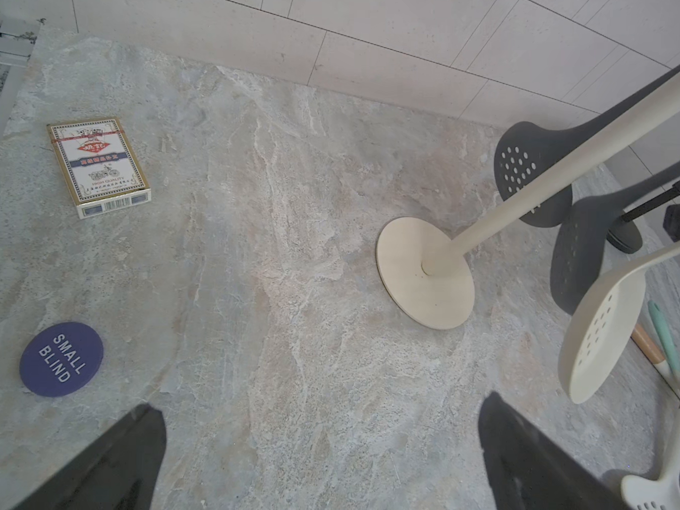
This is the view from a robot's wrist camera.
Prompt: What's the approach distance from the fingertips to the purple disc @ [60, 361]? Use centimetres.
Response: 10.7cm more.

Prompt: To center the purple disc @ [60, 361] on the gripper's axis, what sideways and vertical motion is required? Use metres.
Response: Move the gripper 0.184m to the left and 0.100m down.

